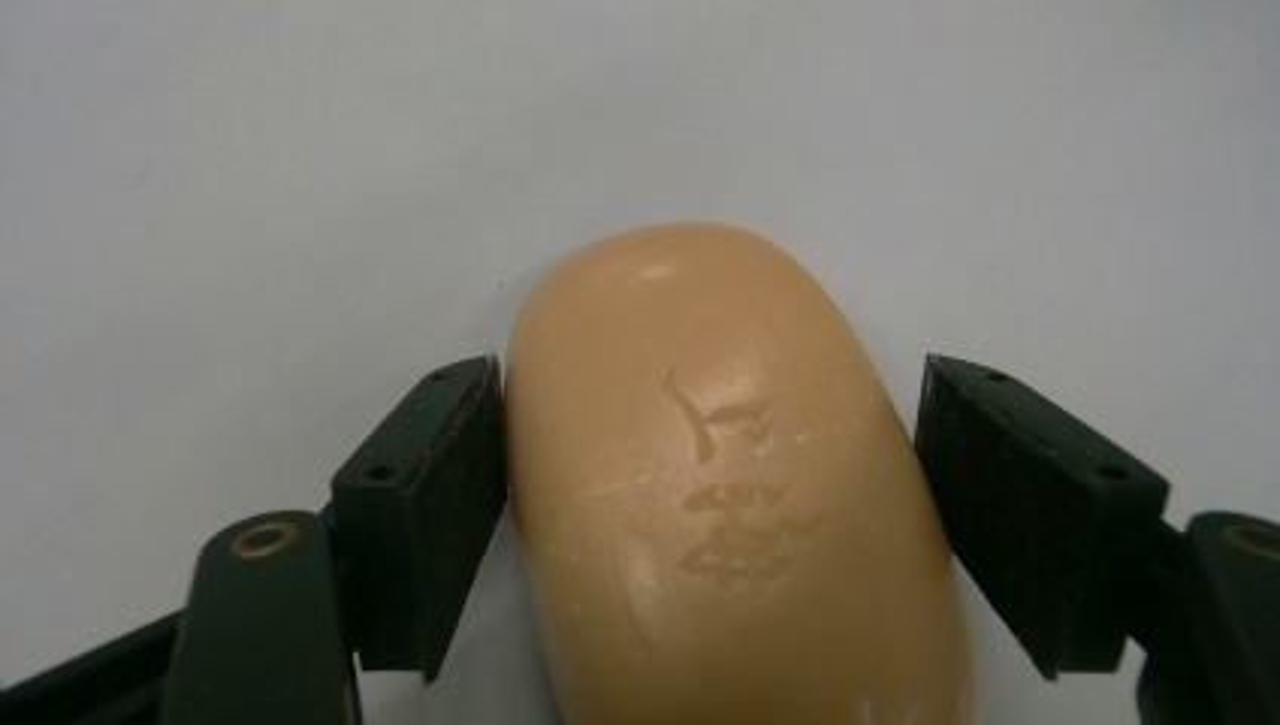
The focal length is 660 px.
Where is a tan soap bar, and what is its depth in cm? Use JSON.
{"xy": [741, 554], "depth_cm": 7.3}
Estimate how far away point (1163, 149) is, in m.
0.138
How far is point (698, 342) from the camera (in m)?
0.086
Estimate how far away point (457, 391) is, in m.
0.083
